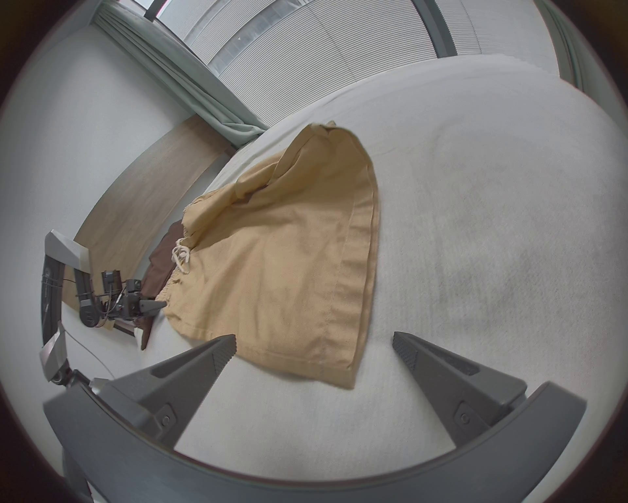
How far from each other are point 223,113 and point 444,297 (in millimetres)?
1449

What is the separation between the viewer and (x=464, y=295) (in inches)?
2.75

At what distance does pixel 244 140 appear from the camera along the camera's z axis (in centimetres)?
106.1

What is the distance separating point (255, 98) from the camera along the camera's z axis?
92.9cm

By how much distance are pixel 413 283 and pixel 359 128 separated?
274 mm

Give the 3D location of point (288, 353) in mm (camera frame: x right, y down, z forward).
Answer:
(-17, 69, 104)

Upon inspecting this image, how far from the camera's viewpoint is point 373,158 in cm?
17.5

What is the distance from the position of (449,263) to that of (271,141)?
0.643m

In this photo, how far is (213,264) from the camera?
9.14 inches

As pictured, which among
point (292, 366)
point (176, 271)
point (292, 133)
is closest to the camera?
point (292, 366)

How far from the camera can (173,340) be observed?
0.715ft

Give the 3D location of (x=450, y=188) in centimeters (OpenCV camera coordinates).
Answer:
(10.7, -4.9, 10.4)

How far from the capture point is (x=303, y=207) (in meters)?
0.183

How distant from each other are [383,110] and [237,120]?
116.4 centimetres

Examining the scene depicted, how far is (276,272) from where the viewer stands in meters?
0.155

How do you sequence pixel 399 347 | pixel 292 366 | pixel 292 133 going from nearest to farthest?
pixel 399 347 < pixel 292 366 < pixel 292 133

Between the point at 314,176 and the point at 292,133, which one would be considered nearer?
the point at 314,176

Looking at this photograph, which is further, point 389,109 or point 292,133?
point 292,133

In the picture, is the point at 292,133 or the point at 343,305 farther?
the point at 292,133

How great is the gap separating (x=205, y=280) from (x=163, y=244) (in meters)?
0.414

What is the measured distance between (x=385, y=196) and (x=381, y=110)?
254 mm

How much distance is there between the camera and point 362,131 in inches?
9.10

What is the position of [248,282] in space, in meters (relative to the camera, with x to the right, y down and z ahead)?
(-0.069, 0.033, 0.172)
